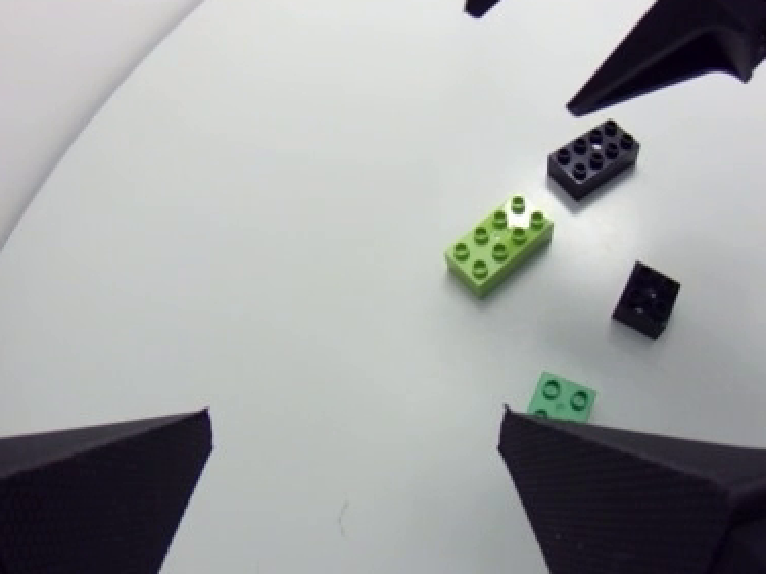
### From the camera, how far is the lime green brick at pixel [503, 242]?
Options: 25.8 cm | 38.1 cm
25.8 cm

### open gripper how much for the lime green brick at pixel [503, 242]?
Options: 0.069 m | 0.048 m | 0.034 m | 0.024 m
0.034 m

